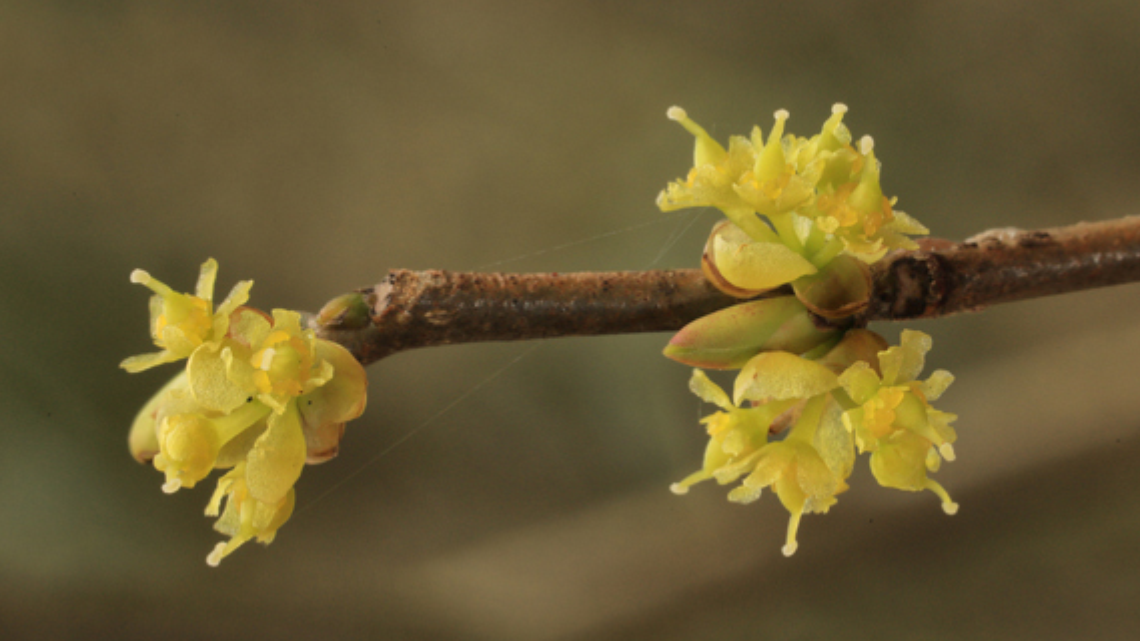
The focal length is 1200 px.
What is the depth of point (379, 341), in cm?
5.0
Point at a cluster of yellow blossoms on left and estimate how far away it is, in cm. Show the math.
Position in the image: (241, 403)
Endpoints: (205, 263), (273, 535)
Size in the image = √((273 − 205)² + (535 − 263)²) = 280 px
Physical size ≈ 1.1 cm
Depth = focal length × physical size / size in the image = 1200 × 1.1 / 280 = 4.7 cm
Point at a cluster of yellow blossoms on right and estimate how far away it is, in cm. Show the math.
Position in the image: (804, 329)
Endpoints: (776, 113), (832, 501)
Size in the image = √((832 − 776)² + (501 − 113)²) = 392 px
Physical size ≈ 1.6 cm
Depth = focal length × physical size / size in the image = 1200 × 1.6 / 392 = 4.9 cm
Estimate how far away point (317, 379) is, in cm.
4.7
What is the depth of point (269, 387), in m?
0.05
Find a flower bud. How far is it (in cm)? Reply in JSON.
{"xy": [748, 333], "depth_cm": 5.0}
